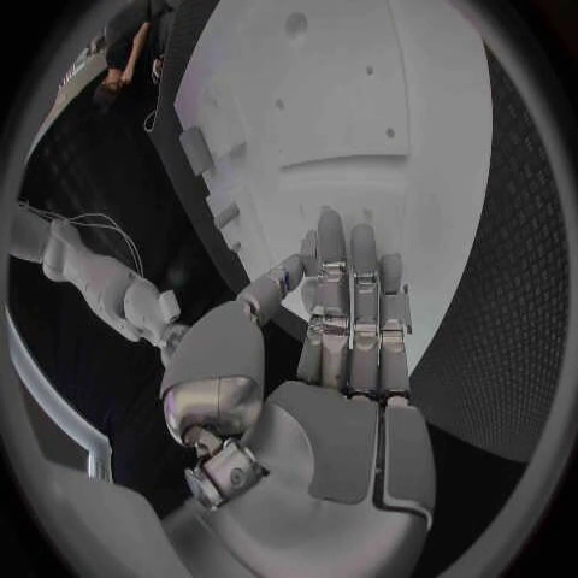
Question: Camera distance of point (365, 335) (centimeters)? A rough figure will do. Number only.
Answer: 9

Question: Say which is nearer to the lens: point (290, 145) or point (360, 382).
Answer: point (360, 382)

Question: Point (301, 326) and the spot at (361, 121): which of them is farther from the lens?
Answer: point (301, 326)

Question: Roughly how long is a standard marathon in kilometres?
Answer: About 42.2 kilometres

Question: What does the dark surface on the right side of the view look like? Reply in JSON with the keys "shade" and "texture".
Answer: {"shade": "dark grey", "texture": "patterned with small repeating marks"}

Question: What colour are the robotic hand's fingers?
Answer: Grey and silver

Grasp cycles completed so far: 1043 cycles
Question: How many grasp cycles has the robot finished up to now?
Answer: The robot has completed 1043 grasp cycles so far.

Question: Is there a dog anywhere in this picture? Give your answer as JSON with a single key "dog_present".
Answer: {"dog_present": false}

